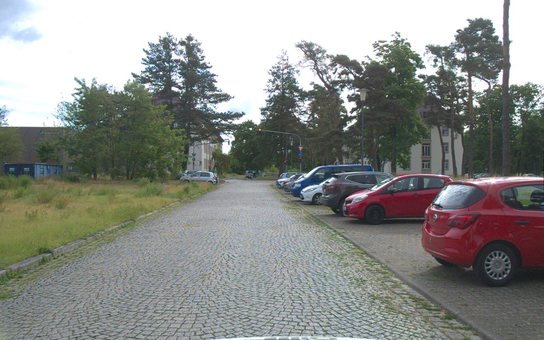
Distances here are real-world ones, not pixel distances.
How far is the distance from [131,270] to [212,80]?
65694 millimetres

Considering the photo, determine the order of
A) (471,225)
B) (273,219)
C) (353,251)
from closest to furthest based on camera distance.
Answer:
(471,225)
(353,251)
(273,219)

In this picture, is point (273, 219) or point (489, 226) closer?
point (489, 226)

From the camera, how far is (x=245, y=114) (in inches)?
2766

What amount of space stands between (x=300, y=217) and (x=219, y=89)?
58.0 metres

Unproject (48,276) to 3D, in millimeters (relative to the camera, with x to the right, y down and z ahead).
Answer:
(-3569, 1623, 7143)

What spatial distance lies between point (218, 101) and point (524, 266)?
65.0 m

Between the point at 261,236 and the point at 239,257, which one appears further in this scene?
the point at 261,236

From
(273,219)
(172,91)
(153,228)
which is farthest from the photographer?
(172,91)

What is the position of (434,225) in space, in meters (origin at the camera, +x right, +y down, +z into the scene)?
(2.60, 0.92, 7.51)

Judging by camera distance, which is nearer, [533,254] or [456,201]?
[533,254]

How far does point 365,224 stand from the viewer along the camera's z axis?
1389 cm

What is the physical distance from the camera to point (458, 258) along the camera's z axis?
6.65 metres

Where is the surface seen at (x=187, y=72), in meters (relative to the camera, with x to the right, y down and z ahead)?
(-12.94, -13.17, 66.42)

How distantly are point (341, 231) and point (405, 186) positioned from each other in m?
3.35

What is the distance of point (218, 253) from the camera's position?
8552mm

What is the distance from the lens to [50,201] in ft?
68.4

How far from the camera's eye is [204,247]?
9193 millimetres

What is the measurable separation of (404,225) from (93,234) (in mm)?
8645

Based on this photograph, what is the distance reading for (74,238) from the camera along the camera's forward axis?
10.0m

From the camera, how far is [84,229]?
37.2 feet

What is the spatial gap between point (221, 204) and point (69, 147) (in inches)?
1222

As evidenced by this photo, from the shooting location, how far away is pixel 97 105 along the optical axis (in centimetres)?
4501
